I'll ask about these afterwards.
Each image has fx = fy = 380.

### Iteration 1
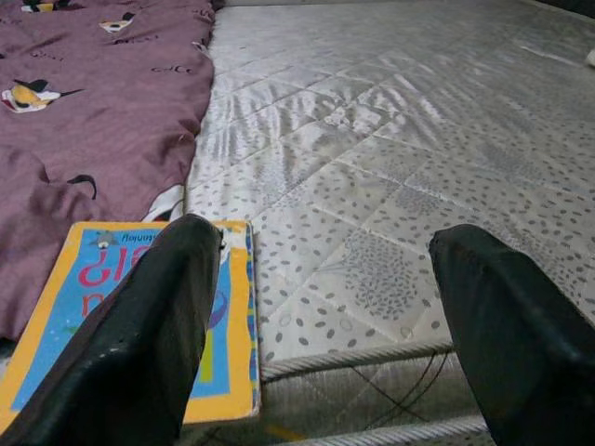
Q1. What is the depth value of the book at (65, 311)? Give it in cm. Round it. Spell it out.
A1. thirty centimetres

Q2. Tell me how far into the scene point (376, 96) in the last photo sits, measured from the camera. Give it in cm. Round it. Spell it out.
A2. sixty-eight centimetres


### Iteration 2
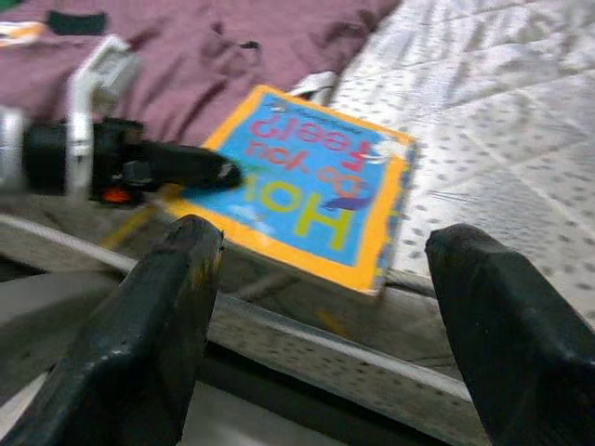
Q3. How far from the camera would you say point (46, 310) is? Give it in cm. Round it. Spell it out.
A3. thirty-one centimetres

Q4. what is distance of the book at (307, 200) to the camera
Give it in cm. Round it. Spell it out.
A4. thirty centimetres

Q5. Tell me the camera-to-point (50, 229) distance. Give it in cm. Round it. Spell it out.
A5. forty centimetres

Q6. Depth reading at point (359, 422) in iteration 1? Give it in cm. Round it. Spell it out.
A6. thirty centimetres

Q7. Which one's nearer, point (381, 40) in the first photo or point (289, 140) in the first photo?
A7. point (289, 140) in the first photo


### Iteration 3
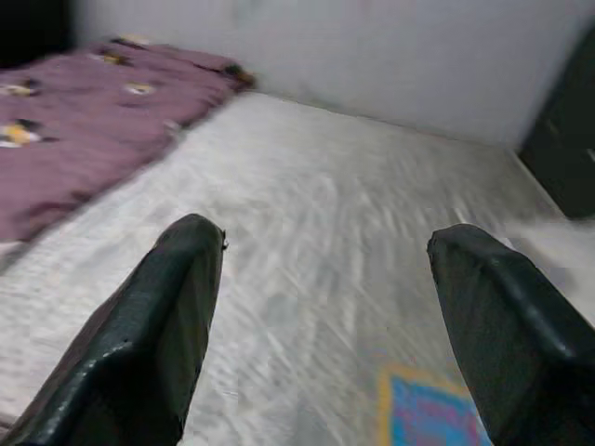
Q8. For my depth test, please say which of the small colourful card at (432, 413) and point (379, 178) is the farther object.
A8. point (379, 178)

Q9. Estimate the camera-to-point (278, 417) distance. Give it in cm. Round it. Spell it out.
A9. forty-six centimetres

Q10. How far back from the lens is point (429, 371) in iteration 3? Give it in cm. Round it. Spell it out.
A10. fifty-five centimetres

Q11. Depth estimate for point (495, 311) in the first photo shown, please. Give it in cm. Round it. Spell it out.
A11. seven centimetres

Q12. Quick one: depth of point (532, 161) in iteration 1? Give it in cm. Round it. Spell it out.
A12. fifty centimetres

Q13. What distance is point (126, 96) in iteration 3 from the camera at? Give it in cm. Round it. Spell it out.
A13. one hundred fifteen centimetres

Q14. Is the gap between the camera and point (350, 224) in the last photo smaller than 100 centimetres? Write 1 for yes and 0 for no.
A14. 1

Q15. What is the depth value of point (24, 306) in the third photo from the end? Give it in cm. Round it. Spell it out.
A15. thirty centimetres

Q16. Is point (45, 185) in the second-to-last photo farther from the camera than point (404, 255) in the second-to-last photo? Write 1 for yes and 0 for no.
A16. 0

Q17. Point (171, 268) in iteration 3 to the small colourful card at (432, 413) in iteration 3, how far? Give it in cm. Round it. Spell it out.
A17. fifty-three centimetres

